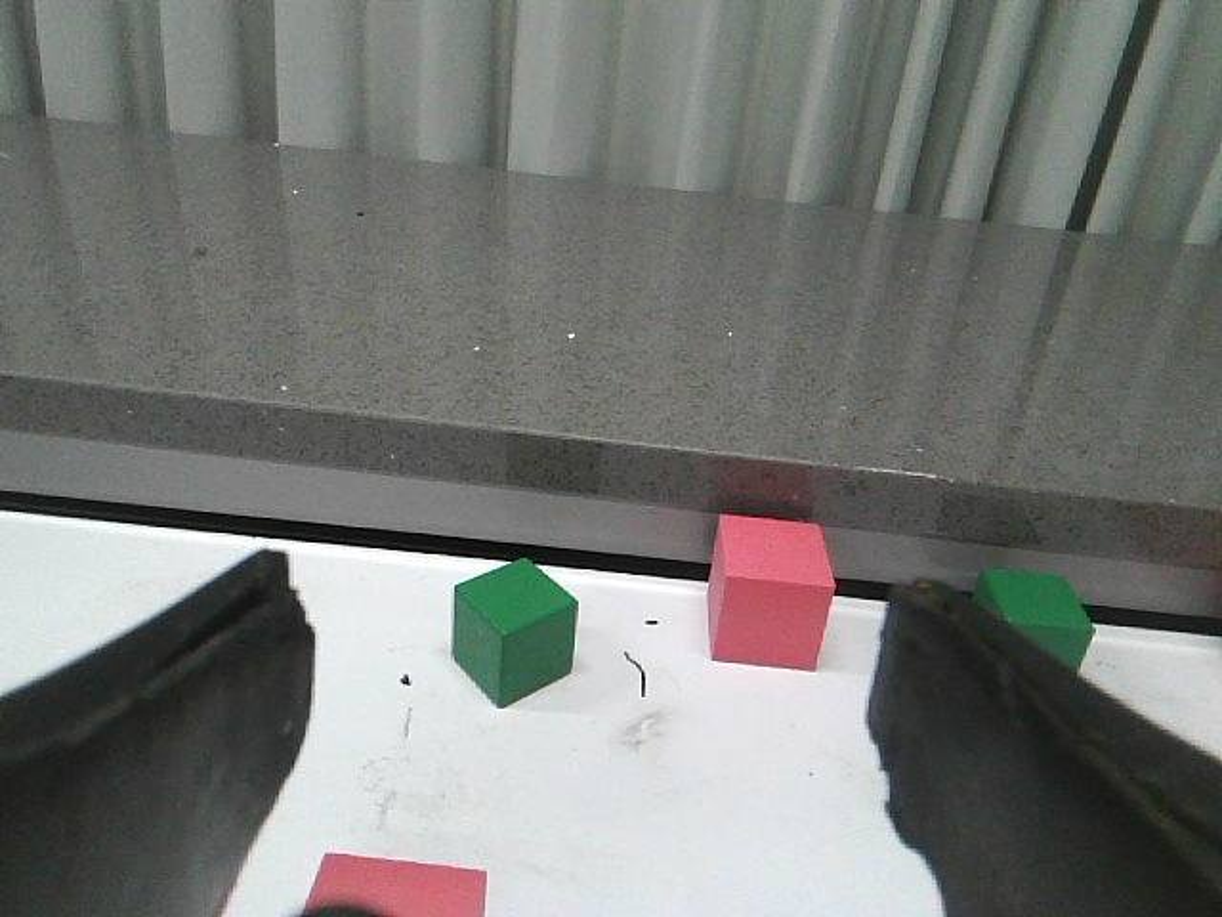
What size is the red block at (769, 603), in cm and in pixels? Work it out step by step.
True span ≈ 8.2 cm
Edges: (763, 663), (779, 520)
Apparent span = √((779 − 763)² + (663 − 520)²) = 144 px
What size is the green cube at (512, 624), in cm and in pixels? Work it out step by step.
True span ≈ 6.7 cm
Edges: (487, 574), (544, 687)
Apparent span = √((544 − 487)² + (687 − 574)²) = 127 px
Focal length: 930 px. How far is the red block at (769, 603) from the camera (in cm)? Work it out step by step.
Depth = focal length × true span / apparent span = 930 × 8.2 / 144 = 53.0 cm
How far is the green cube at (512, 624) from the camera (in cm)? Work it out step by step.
Depth = focal length × true span / apparent span = 930 × 6.7 / 127 = 49.1 cm
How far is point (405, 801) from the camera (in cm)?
43.2
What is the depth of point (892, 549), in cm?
57.9
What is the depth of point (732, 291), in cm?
81.4
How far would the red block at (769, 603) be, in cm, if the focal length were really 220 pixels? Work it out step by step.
Depth = focal length × true span / apparent span = 220 × 8.2 / 144 = 12.5 cm
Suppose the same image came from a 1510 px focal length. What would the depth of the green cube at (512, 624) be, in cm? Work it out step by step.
Depth = focal length × true span / apparent span = 1510 × 6.7 / 127 = 79.7 cm
